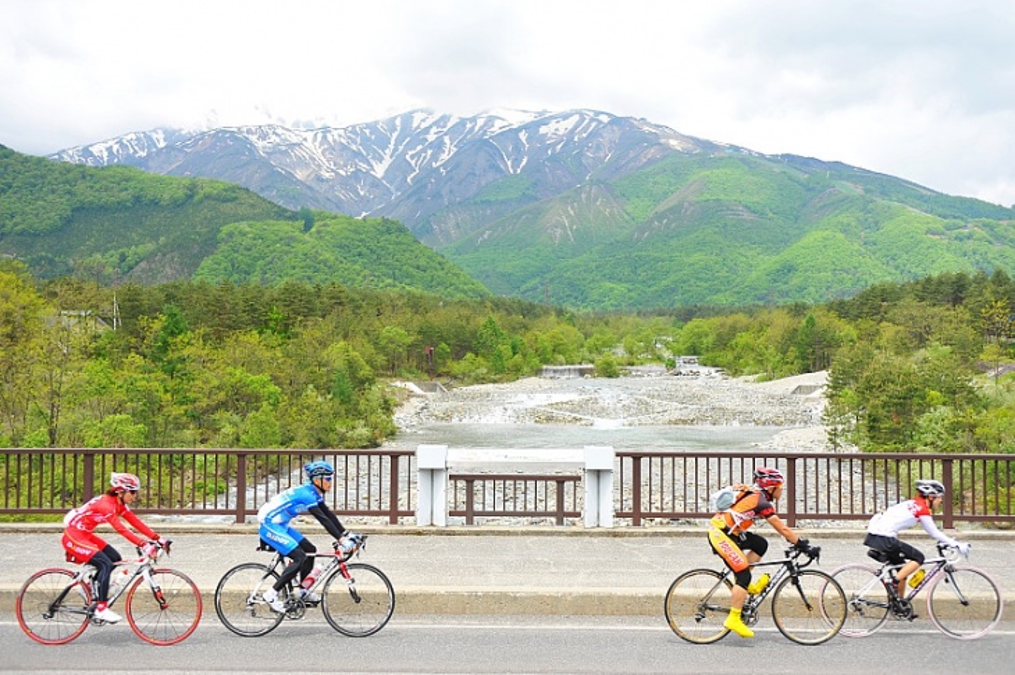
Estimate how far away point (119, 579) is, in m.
7.707
